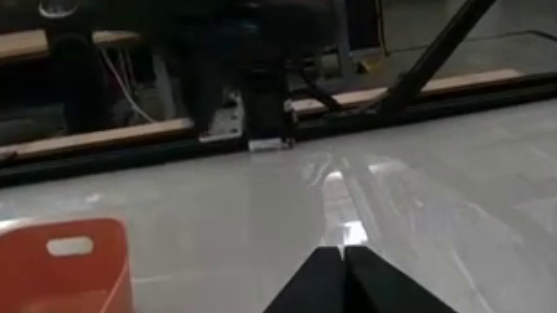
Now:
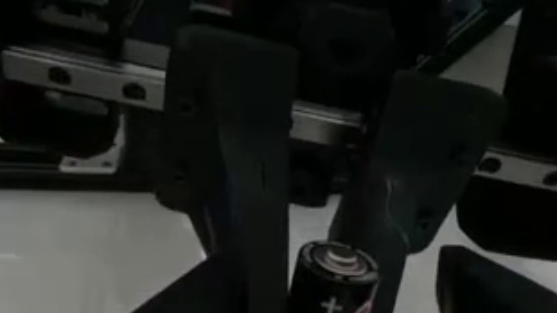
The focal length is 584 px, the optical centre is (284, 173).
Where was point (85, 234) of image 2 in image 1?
[229, 180]
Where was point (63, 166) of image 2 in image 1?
[201, 138]
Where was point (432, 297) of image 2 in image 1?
[515, 176]
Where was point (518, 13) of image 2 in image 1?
out of view
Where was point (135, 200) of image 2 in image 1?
[261, 154]
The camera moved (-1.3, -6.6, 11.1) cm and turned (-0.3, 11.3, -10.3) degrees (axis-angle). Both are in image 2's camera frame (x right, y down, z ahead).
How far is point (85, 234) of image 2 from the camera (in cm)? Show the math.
Same point in image 1: (229, 180)
Lens distortion: small
Corrected for the turn = (229, 180) rotated by (0.3, -11.3, 10.3) degrees = (110, 156)
Disparity in y = 156 - 234 = -78 px
Pixels from centre = 156 - 173 = -17 px
Depth = (focal length · move down - pixels from centre · move ahead) / disparity = (584 · (-6.6) - (-17) · 11.1) / (-78) = (-3854.4 - (-188.7)) / (-78) = -3665.7 / (-78) = 47.0 cm
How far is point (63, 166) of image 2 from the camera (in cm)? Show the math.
Same point in image 1: (201, 138)
Lens distortion: small
Corrected for the turn = (201, 138) rotated by (0.3, -11.3, 10.3) degrees = (88, 108)
Disparity in y = 108 - 166 = -58 px
Pixels from centre = 108 - 173 = -65 px
Depth = (focal length · move down - pixels from centre · move ahead) / disparity = (584 · (-6.6) - (-65) · 11.1) / (-58) = (-3854.4 - (-721.5)) / (-58) = -3132.9 / (-58) = 54.0 cm
